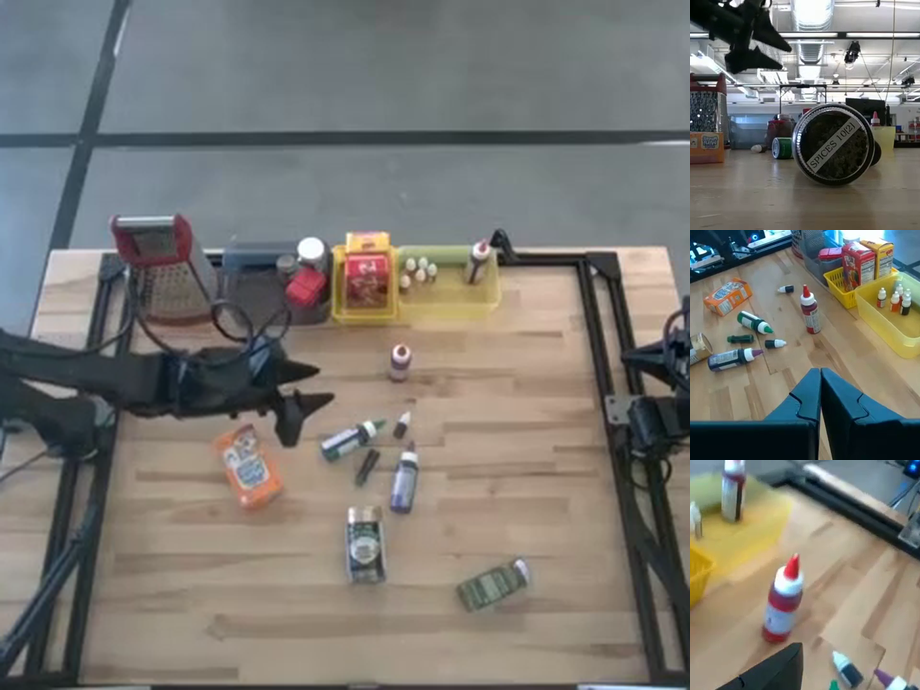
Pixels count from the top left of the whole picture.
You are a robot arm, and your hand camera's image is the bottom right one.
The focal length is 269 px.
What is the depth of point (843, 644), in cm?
35.4
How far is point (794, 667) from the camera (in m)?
0.09
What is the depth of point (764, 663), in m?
0.08
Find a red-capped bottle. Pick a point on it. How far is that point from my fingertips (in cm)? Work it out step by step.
Where the fingertips would meet: at (867, 655), depth ≈ 11.0 cm
Red-capped bottle: at (781, 601), depth ≈ 27.1 cm
Forward = object depth - fingertip depth = 27.1 - 11.0 = 16.1 cm
Right of the fingertips ≈ -7.2 cm
Down from the fingertips ≈ -2.5 cm
Distance = sqrt(forward^2 + right^2 + down^2) = sqrt(16.1^2 + (-7.2)^2 + (-2.5)^2) = 17.8 cm
